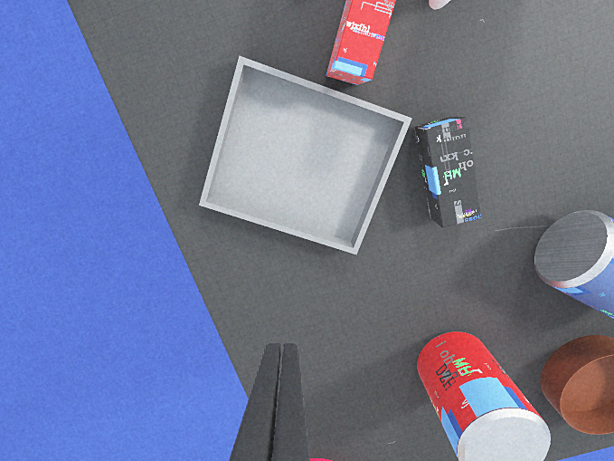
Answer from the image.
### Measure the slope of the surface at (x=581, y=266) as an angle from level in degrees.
90°

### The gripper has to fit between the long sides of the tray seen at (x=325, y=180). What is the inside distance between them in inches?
4.6 inches

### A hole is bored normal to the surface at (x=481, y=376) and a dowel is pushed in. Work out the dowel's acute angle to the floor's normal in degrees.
90°

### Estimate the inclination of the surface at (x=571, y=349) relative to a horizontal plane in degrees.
90°

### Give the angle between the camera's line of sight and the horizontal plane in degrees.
71°

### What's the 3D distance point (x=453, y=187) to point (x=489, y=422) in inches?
7.3 inches

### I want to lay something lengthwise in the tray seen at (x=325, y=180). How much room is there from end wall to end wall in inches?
5.4 inches

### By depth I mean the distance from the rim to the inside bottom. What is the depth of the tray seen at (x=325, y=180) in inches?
0.7 inches

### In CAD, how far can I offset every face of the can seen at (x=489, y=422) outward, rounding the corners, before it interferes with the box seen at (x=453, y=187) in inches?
4.9 inches

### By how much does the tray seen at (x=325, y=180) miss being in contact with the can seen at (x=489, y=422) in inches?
5.2 inches

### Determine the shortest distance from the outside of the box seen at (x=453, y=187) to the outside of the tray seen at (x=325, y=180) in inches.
0.4 inches

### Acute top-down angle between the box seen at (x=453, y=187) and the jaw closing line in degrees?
75°

